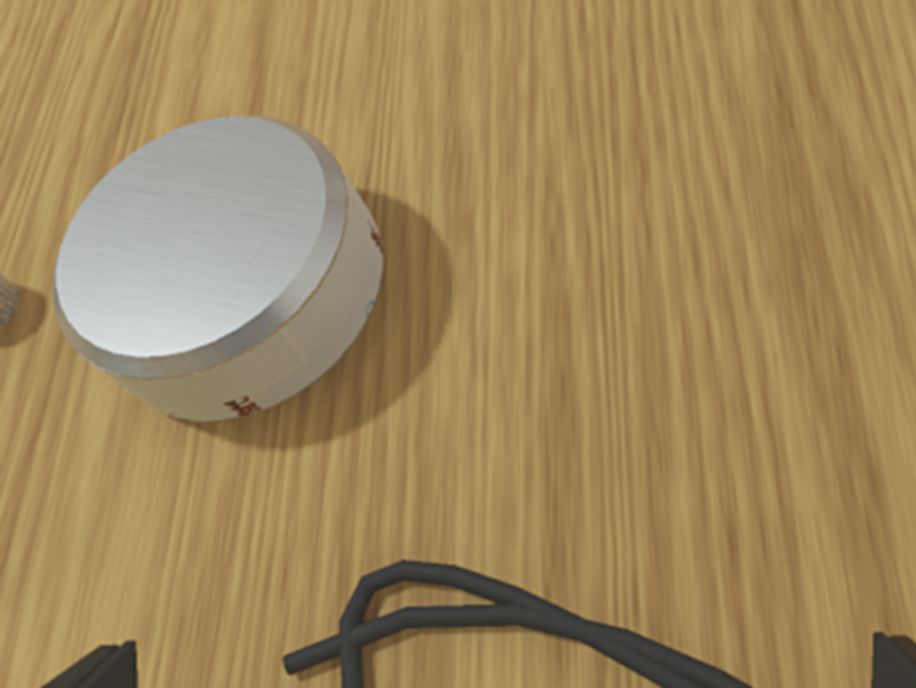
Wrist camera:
[INFO] finger-to-can gap: 15.7 cm.
[INFO] forward gap from the fingertips along the gripper's pointing direction to pixel [260, 650]: 10.4 cm.
[INFO] tool-frame planar fingertip move to pixel [714, 681]: 4.2 cm right; 3.5 cm down.
[INFO] gripper advance needed to reach pixel [40, 312]: 18.3 cm.
